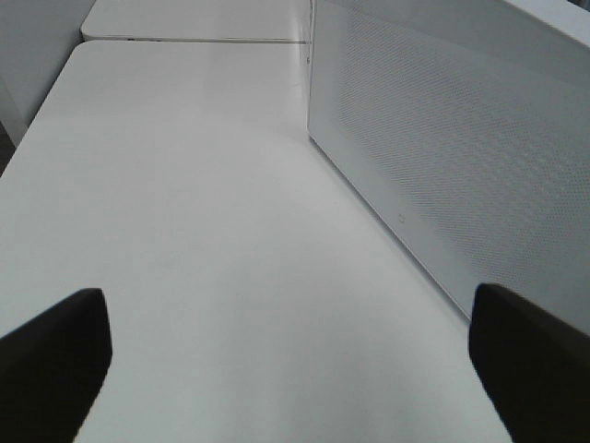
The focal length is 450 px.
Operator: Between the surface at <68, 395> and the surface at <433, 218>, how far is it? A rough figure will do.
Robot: About 13 inches
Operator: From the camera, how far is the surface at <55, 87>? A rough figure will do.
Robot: About 24 inches
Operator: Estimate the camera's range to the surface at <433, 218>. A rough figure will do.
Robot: About 15 inches
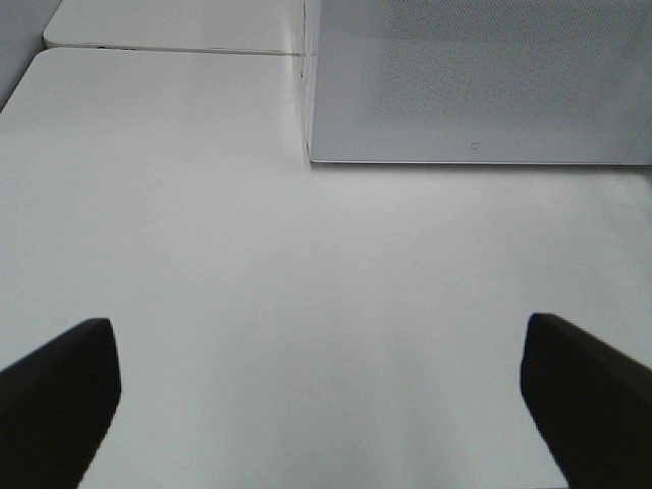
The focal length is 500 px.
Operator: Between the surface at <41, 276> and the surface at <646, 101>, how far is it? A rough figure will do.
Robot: About 23 inches
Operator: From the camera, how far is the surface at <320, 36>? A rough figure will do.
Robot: About 17 inches
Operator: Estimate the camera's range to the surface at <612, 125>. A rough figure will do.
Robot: About 20 inches
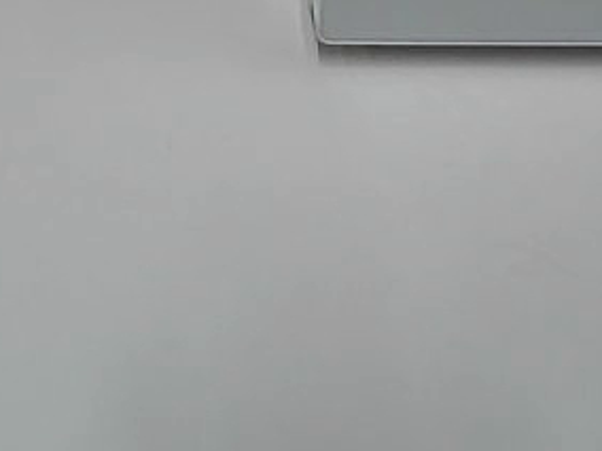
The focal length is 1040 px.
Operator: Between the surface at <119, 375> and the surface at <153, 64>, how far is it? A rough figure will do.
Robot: About 7 inches
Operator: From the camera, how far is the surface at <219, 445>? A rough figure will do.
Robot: About 15 inches
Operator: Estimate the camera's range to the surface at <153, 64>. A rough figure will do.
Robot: About 21 inches
